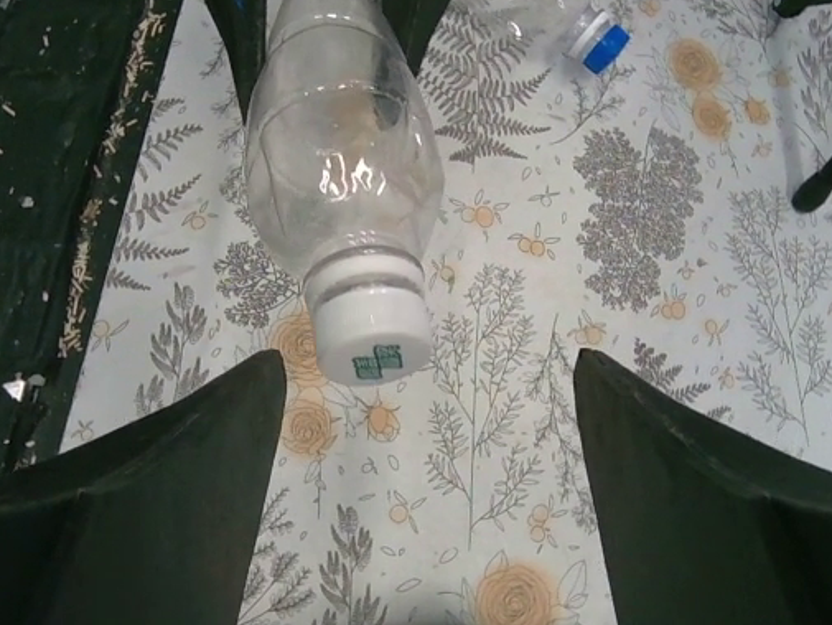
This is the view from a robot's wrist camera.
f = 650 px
Horizontally, the gripper falls on this side of the white cap at pixel (363,296) in the photo: right
If the robot picked up the blue cap at pixel (612,43), it would carry it to the white cap at pixel (363,296) by moving it to the left in the frame.
the white cap at pixel (363,296) is the destination; in depth from the camera, the blue cap at pixel (612,43) goes closer
The way the white cap at pixel (363,296) must go, vertically in the frame, to land at the blue cap at pixel (612,43) is up.
